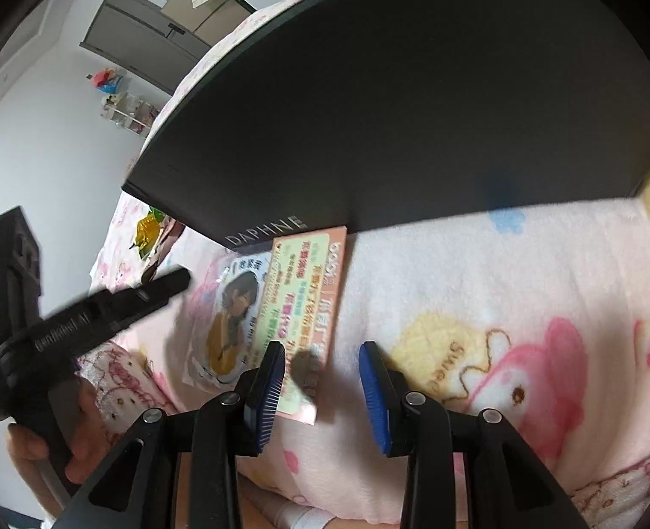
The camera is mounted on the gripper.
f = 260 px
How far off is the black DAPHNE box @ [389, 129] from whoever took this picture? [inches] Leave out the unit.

3.1

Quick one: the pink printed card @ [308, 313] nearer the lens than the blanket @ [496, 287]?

no

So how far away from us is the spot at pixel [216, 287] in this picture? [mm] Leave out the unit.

185

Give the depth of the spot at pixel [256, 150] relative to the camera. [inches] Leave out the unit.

3.8

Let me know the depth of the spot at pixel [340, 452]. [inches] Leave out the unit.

3.9

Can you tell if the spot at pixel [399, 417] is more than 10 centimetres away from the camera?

no

